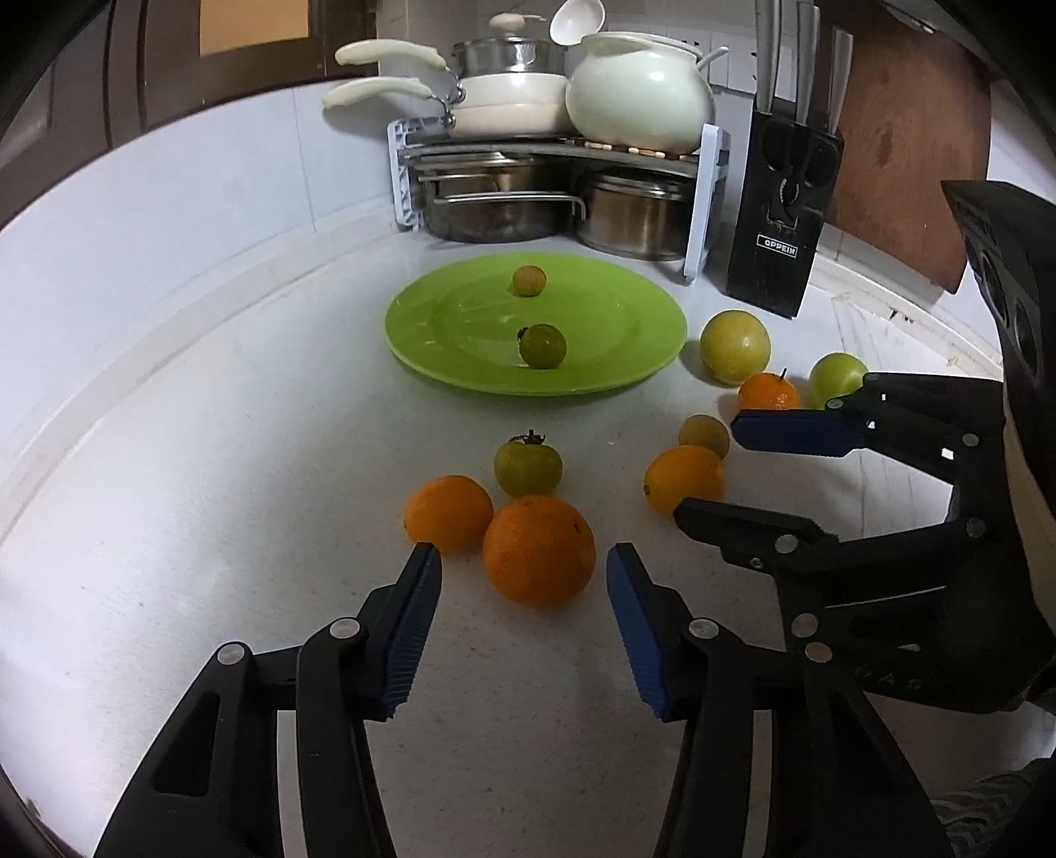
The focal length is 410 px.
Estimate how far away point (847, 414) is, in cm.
11.8
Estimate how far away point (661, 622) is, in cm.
7.6
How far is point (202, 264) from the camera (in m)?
0.300
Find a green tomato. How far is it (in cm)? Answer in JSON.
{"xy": [528, 465], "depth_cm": 17.2}
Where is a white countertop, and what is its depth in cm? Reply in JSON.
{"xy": [198, 396], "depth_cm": 25.1}
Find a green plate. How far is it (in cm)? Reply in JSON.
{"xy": [428, 330], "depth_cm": 27.3}
